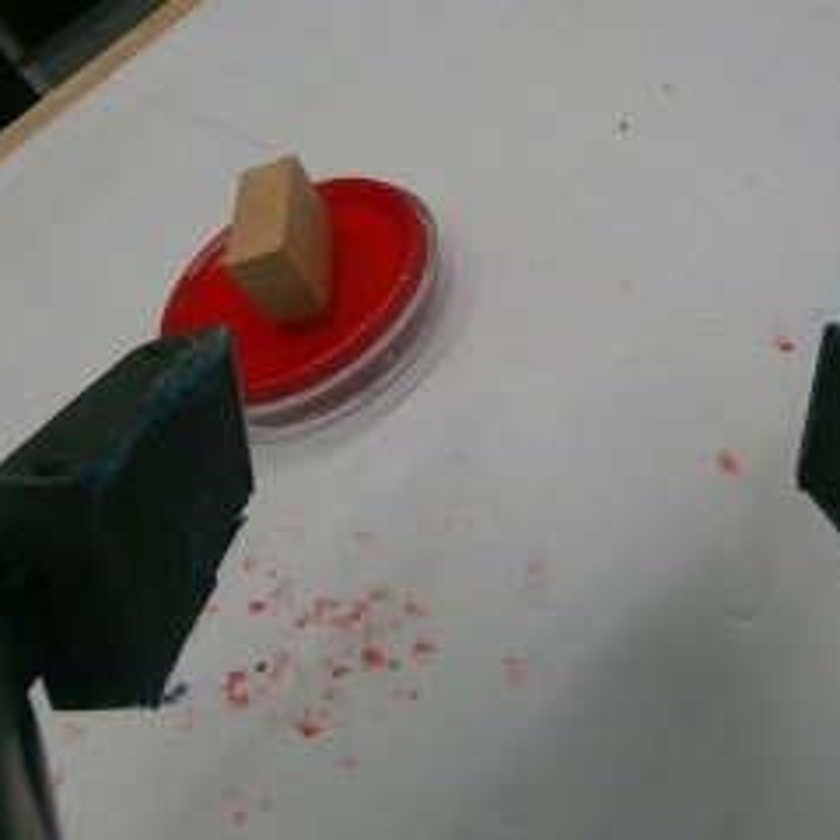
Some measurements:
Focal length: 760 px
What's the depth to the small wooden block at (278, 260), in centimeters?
about 16.6 centimeters
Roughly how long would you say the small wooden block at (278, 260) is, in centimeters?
about 4.0 centimeters
